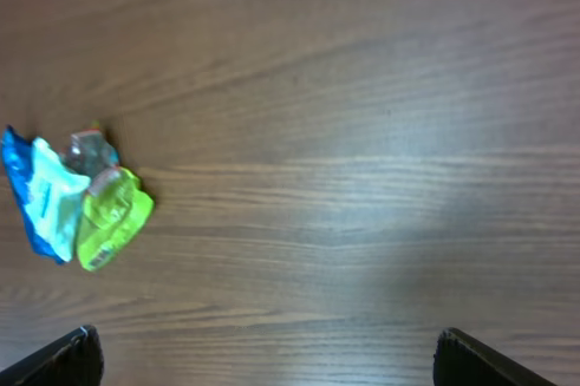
Sweeping your eyes across this photo in one direction, from which side, right or left, should you start so that the blue packet at (15, 145) is seen before the green packet at (118, 207)? -> left
Someone behind the camera is looking at the blue packet at (15, 145). Which way should they turn their head to see the green packet at (118, 207), right or left? -> right
